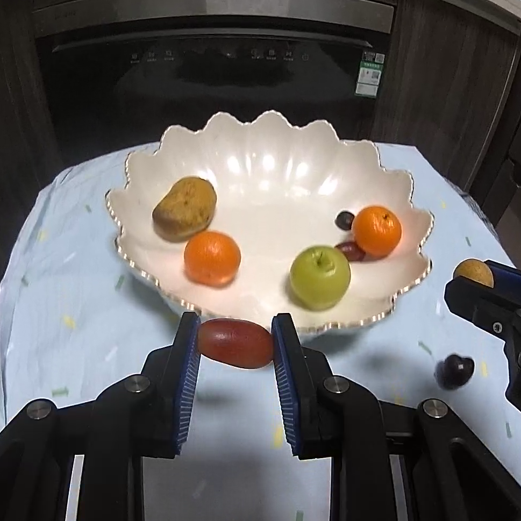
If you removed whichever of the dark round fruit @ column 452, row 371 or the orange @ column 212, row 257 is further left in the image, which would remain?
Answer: The dark round fruit
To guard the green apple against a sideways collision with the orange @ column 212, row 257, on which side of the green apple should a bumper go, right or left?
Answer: Left
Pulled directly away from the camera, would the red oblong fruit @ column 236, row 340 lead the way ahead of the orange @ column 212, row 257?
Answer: No
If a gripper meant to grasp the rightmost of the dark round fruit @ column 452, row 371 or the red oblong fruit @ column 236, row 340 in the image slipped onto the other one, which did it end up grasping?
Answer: The red oblong fruit
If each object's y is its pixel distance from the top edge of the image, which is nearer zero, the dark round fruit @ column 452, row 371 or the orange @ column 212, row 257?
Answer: The orange
